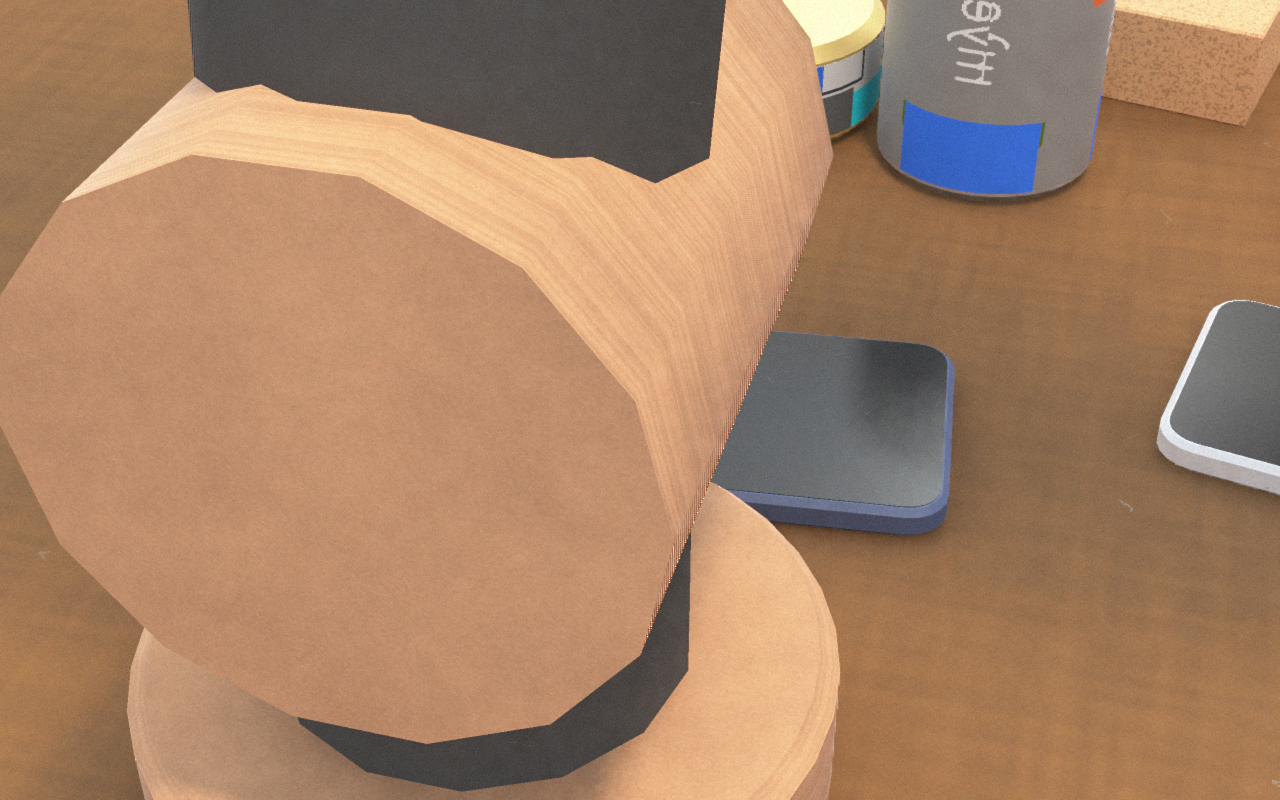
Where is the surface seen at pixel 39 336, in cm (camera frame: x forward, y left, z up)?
(25.9, 8.5, 0.9)

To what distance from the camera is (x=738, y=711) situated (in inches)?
13.17

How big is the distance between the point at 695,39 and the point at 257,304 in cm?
7.1

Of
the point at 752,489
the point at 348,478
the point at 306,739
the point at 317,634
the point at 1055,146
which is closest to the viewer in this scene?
the point at 348,478

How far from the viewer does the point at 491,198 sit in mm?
236

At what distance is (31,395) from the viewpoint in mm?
267

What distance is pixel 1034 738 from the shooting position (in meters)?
0.376

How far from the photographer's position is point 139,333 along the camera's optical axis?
0.254 m

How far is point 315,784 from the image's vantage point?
32.1 cm

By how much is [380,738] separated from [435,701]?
0.040 m

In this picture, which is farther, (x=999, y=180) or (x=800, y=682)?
(x=999, y=180)

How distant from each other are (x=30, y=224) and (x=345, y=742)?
278 millimetres

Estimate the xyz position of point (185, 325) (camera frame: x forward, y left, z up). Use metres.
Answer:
(0.250, 0.062, 0.010)

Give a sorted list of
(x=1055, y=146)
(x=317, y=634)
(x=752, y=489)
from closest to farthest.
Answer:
(x=317, y=634), (x=752, y=489), (x=1055, y=146)

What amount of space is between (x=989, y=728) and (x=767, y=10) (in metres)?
0.157

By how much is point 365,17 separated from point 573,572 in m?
0.081

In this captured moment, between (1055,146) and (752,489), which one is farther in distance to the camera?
(1055,146)

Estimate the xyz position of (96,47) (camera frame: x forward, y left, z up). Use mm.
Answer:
(639, 189, 123)

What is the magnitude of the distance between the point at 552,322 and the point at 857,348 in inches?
9.88

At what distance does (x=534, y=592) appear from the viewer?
26.2 centimetres

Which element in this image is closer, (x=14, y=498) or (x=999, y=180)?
(x=14, y=498)

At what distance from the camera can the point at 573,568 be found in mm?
257

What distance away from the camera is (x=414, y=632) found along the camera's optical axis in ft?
0.897
